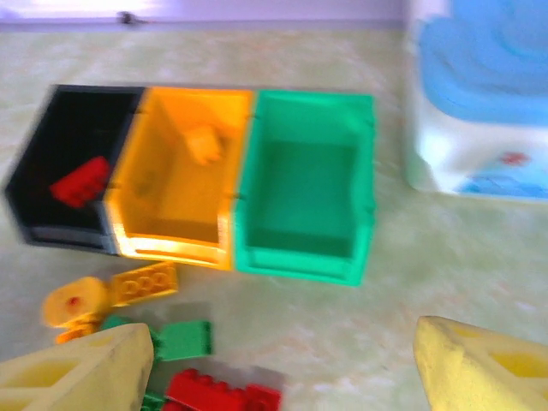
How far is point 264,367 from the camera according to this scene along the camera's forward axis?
1.038ft

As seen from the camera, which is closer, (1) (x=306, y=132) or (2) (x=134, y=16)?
(1) (x=306, y=132)

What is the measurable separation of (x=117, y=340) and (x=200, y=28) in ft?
1.754

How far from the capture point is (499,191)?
32.9 centimetres

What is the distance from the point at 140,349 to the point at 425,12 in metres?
0.267

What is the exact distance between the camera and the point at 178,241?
1.069 ft

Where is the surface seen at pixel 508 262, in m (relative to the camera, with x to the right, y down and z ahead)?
(0.231, 0.056, 0.329)

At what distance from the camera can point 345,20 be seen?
0.487m

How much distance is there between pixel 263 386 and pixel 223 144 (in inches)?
10.60

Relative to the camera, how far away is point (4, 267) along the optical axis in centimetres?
38.7

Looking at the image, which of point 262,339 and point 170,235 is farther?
point 170,235

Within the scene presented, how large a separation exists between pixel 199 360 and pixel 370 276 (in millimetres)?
188

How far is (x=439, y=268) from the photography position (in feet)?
1.097

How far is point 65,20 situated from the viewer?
55.9 cm

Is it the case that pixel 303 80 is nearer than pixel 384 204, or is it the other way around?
pixel 384 204

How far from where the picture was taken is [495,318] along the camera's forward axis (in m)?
0.311

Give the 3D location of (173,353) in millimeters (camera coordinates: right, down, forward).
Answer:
(-93, 133, 300)

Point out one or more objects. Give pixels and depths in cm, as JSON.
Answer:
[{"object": "black bin", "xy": [64, 235], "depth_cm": 35.2}, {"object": "containers", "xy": [300, 258], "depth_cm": 30.9}]
